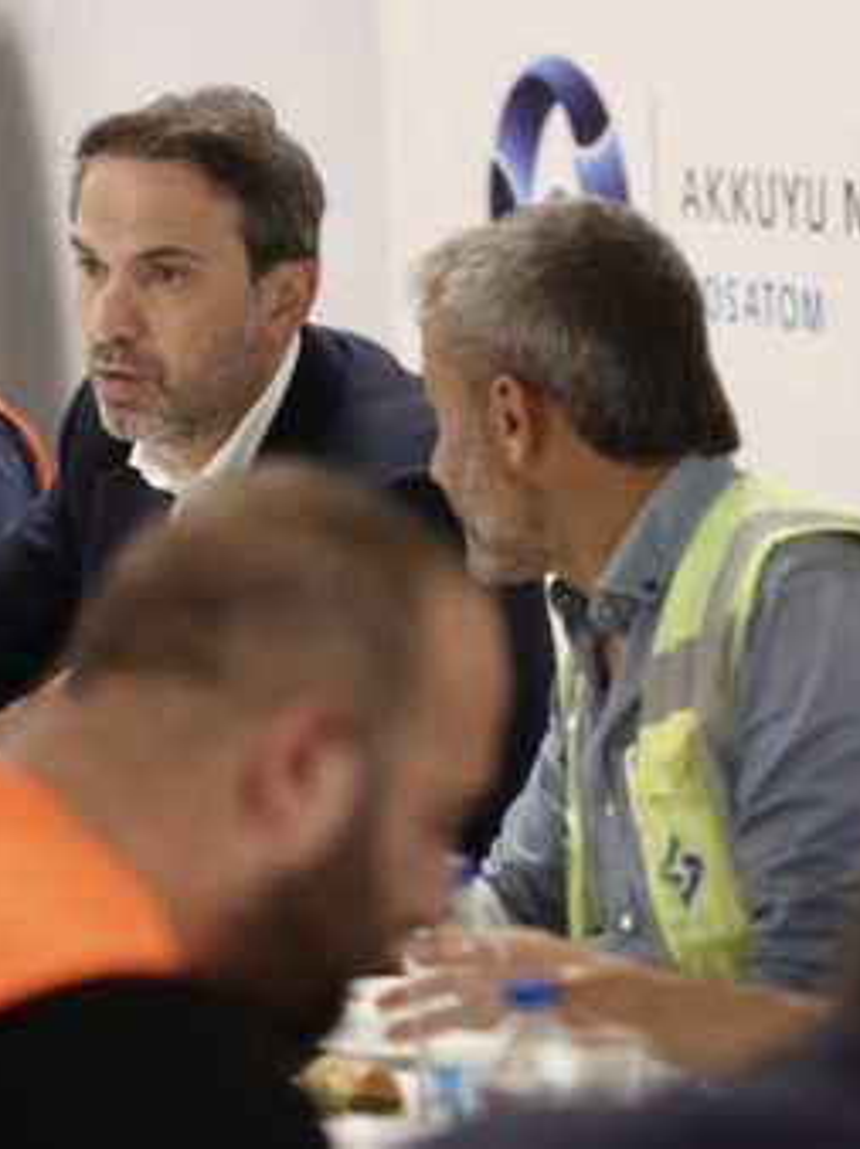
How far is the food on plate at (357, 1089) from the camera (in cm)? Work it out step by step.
Edge pixels: (300, 1086), (400, 1084)
Actual span ~ 7.8 cm
Span in pixels = sqrt((400 - 300)**2 + (1086 - 1084)**2) = 100 px
Focal length ~ 6760 px
Distance from the camera = focal length * actual span / span in pixels = 6760 * 7.8 / 100 = 527.3 cm
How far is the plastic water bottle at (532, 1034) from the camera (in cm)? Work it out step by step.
Edge pixels: (532, 974), (532, 1108)
Actual span ~ 10.2 cm
Span in pixels = 1108 - 974 = 134 px
Distance from the camera = focal length * actual span / span in pixels = 6760 * 10.2 / 134 = 514.6 cm
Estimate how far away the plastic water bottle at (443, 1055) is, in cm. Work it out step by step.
Edge pixels: (475, 861), (424, 1128)
Actual span ~ 22.1 cm
Span in pixels = sqrt((475 - 424)**2 + (1128 - 861)**2) = 272 px
Distance from the camera = focal length * actual span / span in pixels = 6760 * 22.1 / 272 = 549.2 cm
